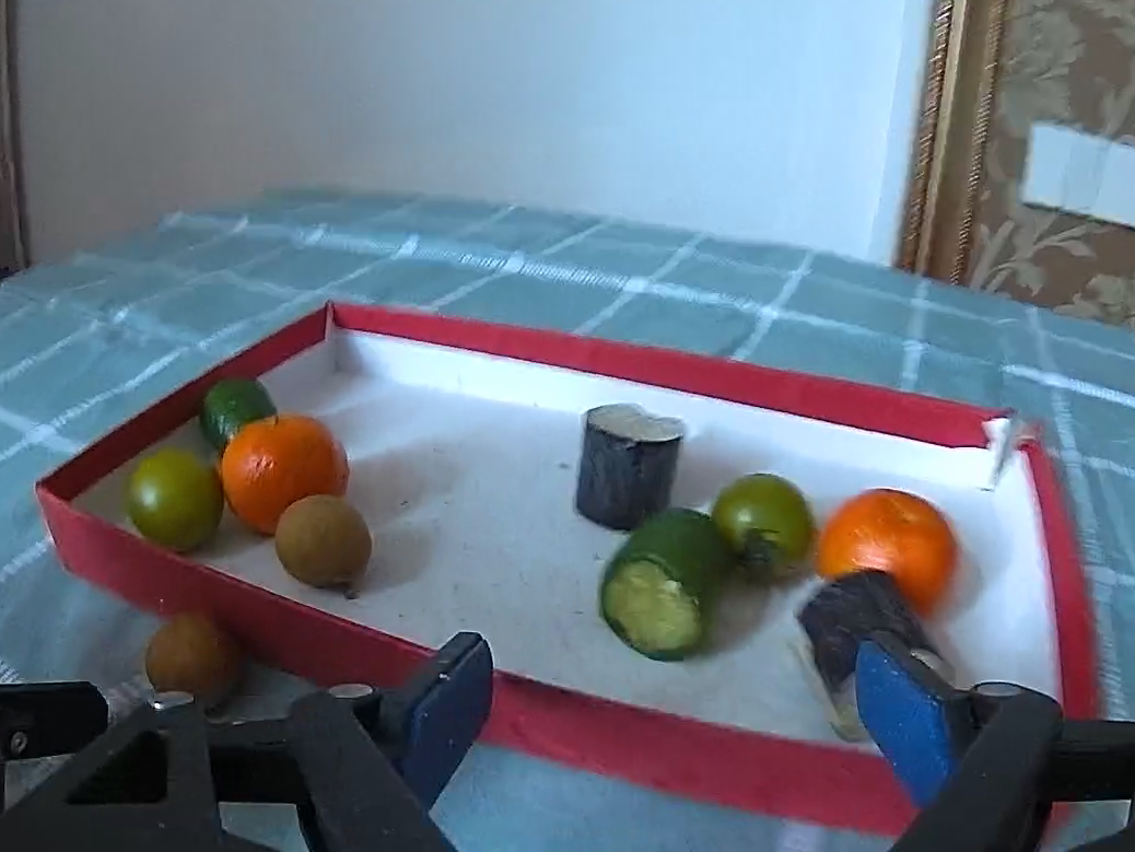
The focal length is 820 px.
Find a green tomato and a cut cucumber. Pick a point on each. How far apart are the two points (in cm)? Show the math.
Green tomato: pixel (765, 521), depth ≈ 24.9 cm
Cut cucumber: pixel (662, 585), depth ≈ 21.9 cm
Gap in the image plane ≈ 3.5 cm
Depth gap = 24.9 - 21.9 = 3.0 cm
Distance = √(gap in the image plane² + depth gap²) = √(3.5² + 3.0²) = 4.6 cm
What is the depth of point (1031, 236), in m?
0.815
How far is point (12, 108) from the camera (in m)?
0.821
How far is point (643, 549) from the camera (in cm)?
22.6
